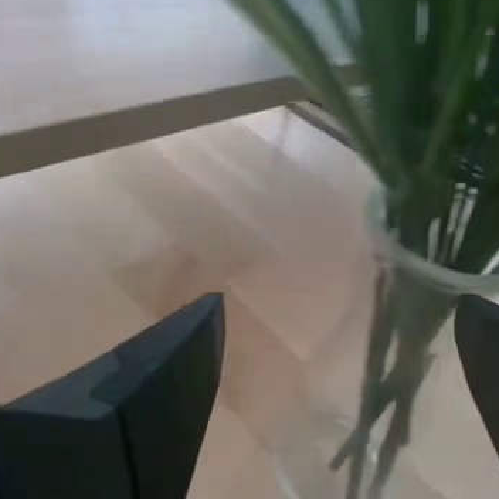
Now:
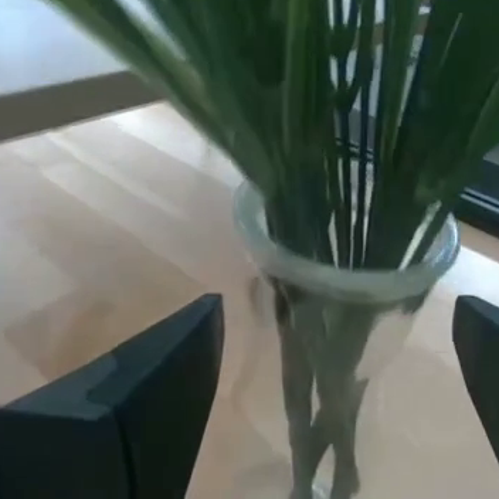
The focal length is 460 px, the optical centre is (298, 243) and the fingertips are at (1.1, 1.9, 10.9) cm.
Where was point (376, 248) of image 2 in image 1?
[465, 254]
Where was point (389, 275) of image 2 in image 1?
[472, 277]
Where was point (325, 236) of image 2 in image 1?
[426, 236]
